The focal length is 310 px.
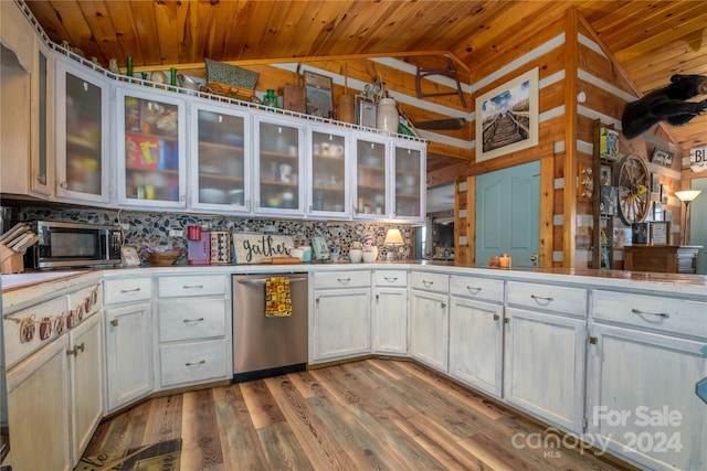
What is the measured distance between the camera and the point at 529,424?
1873 millimetres

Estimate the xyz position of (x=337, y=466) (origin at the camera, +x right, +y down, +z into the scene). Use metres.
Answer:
(-0.08, 1.10, 1.50)

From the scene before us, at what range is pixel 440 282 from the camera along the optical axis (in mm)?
2527

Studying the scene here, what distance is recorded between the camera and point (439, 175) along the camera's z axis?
15.3 ft

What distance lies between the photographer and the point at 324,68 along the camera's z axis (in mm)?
3248

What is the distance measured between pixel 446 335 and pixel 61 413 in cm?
225

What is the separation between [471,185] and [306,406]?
317cm

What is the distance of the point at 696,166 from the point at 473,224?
3709 millimetres

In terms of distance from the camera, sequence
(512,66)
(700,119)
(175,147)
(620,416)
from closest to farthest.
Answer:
(620,416) < (175,147) < (512,66) < (700,119)

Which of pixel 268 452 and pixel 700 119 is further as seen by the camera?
pixel 700 119

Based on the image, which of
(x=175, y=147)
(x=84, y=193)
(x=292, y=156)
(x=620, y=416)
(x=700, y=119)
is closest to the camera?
(x=620, y=416)

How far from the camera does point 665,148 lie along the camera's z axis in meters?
4.33

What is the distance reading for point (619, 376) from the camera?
4.91ft

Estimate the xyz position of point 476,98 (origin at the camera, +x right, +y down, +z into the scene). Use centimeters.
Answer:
(155, -172, 395)

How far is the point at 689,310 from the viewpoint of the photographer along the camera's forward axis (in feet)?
4.23

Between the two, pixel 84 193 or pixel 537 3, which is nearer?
pixel 84 193

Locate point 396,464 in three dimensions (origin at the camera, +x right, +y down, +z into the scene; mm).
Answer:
(204, 1105, 1509)

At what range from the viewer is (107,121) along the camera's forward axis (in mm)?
2152

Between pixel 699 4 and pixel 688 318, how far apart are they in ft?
10.7

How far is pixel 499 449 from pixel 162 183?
2766 millimetres

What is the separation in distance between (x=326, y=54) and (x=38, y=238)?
9.16ft

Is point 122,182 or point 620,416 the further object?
point 122,182

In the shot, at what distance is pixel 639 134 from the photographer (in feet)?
11.4
